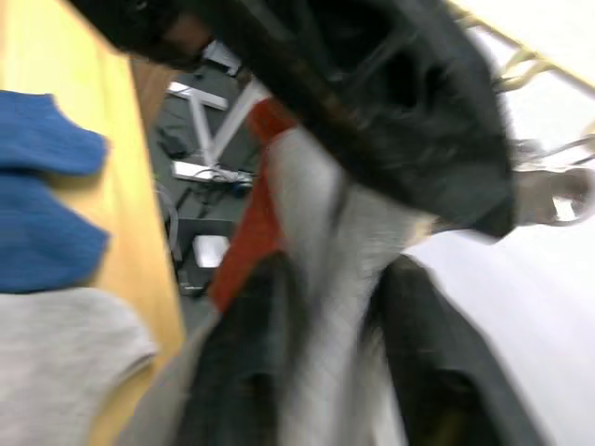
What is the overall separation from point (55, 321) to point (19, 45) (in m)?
0.289

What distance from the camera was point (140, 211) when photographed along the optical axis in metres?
0.313

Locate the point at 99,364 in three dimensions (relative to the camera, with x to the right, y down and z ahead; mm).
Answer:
(-122, 90, 223)

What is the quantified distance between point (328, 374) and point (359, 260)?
0.025 metres

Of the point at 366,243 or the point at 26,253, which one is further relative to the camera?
the point at 26,253

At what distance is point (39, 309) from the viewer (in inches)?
8.71

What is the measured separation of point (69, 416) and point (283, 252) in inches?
7.63

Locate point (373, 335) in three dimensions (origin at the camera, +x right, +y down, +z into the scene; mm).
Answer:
(17, 26, 80)

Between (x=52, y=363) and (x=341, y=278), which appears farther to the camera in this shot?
(x=52, y=363)

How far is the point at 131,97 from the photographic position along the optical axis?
395 mm

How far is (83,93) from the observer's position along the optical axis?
1.170ft

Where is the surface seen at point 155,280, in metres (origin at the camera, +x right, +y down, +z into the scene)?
(-0.110, 0.047, 0.282)

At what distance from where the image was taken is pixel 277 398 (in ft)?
0.202

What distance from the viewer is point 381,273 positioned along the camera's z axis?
0.264 ft

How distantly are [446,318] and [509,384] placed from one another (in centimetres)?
1.4

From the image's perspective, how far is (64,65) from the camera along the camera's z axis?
36.5cm

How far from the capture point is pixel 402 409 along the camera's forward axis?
6.8cm

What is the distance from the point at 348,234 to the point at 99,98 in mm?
375

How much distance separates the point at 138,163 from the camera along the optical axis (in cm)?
34.4

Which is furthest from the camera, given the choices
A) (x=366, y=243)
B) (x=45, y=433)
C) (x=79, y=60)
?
(x=79, y=60)

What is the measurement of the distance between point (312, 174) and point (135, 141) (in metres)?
0.315

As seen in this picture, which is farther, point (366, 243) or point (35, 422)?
point (35, 422)

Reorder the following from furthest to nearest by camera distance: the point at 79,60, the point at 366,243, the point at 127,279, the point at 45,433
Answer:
the point at 79,60
the point at 127,279
the point at 45,433
the point at 366,243
